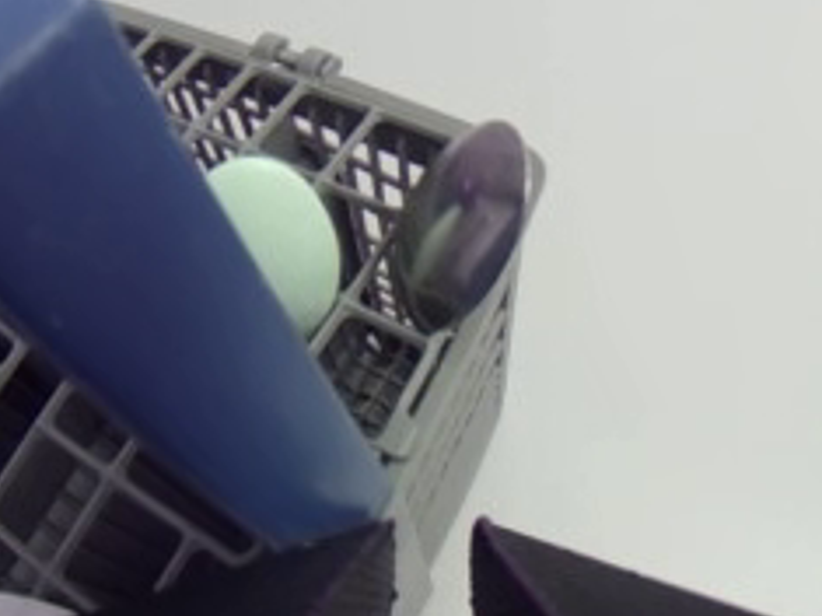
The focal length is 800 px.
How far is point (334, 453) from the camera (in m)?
0.083
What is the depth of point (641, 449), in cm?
23.8
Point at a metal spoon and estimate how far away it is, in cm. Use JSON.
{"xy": [473, 197], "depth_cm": 10.8}
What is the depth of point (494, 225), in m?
0.108
